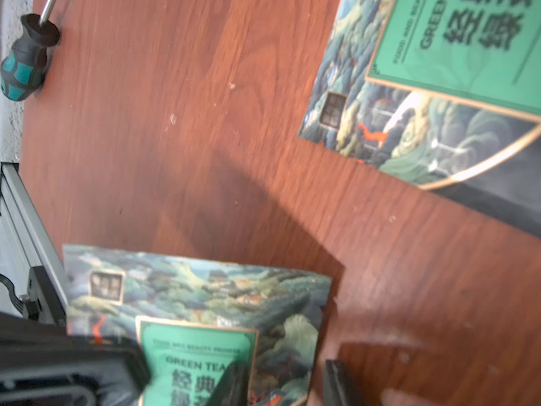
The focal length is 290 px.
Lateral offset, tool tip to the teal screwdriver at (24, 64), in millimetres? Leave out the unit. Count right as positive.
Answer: -237
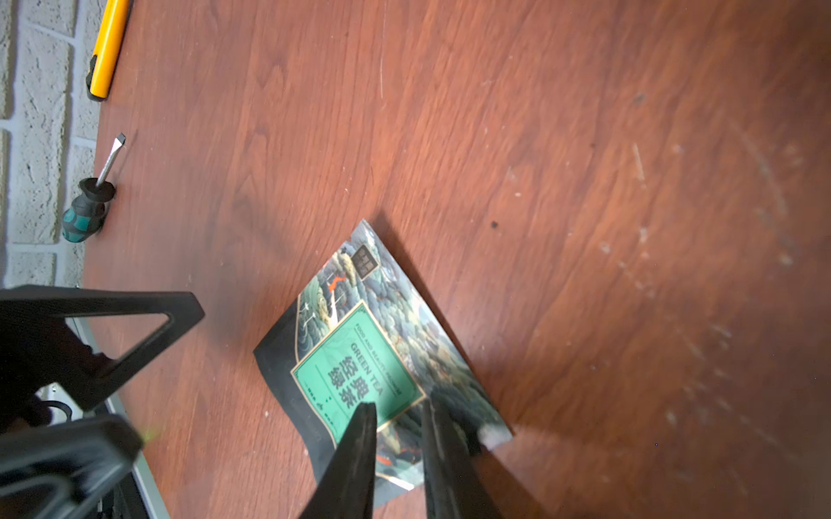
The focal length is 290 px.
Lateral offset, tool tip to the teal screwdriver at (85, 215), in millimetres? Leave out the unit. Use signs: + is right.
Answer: -346
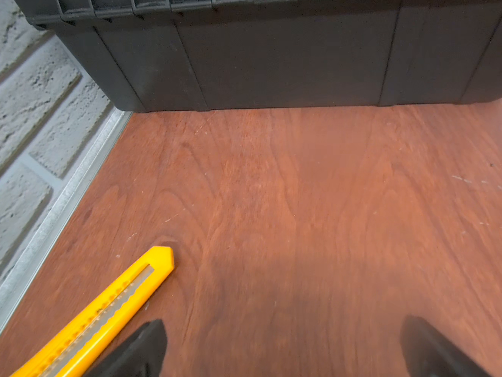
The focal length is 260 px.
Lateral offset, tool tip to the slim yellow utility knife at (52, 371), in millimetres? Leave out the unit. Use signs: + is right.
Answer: -128
